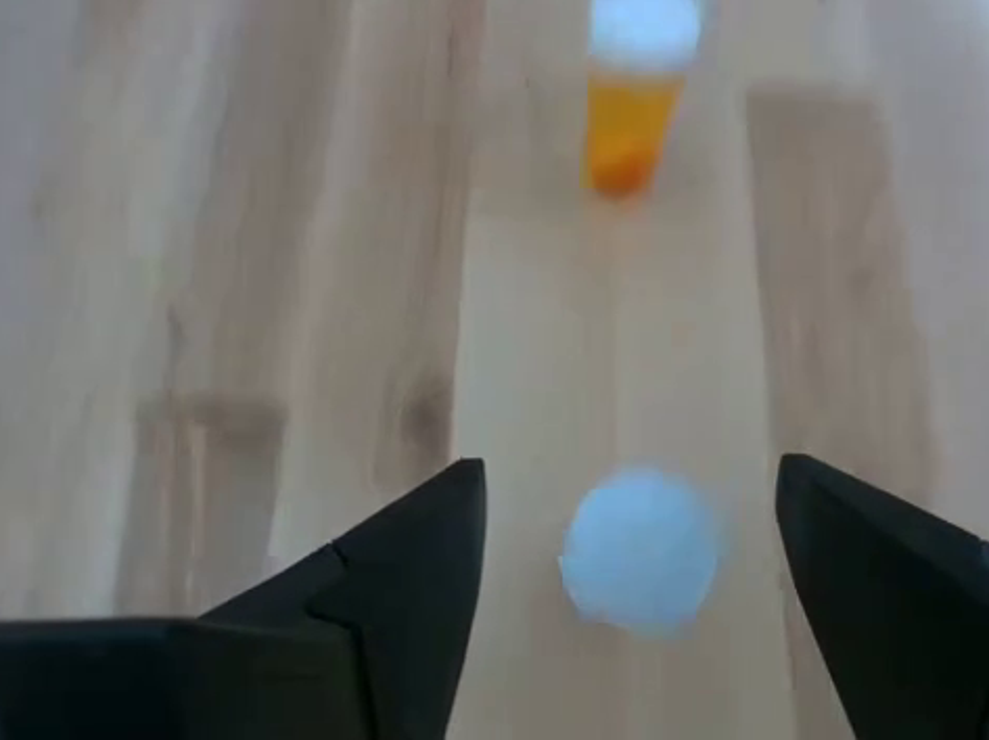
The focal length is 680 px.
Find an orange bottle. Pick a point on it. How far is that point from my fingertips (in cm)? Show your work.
Where the fingertips would meet: at (632, 488), depth ≈ 11.0 cm
Orange bottle: at (630, 93), depth ≈ 16.2 cm
Forward = object depth - fingertip depth = 16.2 - 11.0 = 5.2 cm
Right of the fingertips ≈ 0.5 cm
Down from the fingertips ≈ -8.6 cm
Total distance = √(forward² + right² + down²) = √(5.2² + 0.5² + (-8.6)²) = 10.1 cm
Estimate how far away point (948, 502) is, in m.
0.183
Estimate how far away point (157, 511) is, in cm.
17.0
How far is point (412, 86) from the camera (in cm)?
21.8
